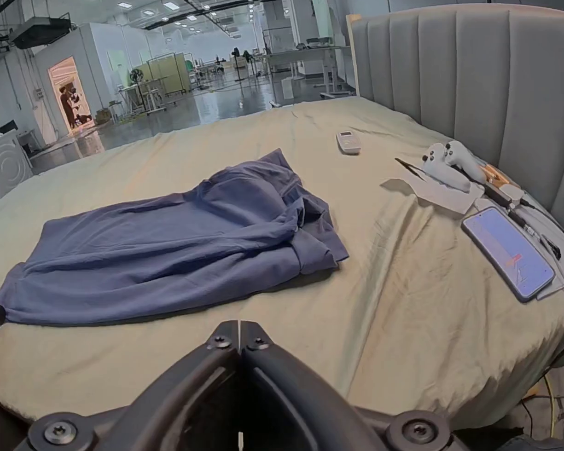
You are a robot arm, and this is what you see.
Operator: So how far away from us is the point at (213, 165) in this picture?
Robot: 630 millimeters
Operator: Could you figure out which of the point at (392, 48) and the point at (78, 246) is farther away?
Robot: The point at (392, 48)
Operator: Say the depth of the point at (125, 271).
Robot: 348 millimeters
Operator: depth of the point at (112, 256)
Robot: 355 millimeters
Operator: Estimate the distance from the camera to the point at (343, 262).
Robot: 331 millimeters
Operator: If I drew a straight line from the point at (125, 271) to the point at (112, 256), how long would it be?
Robot: 38 millimeters
Operator: So how far is the point at (343, 262) from the point at (77, 24)?
Robot: 8458 millimeters
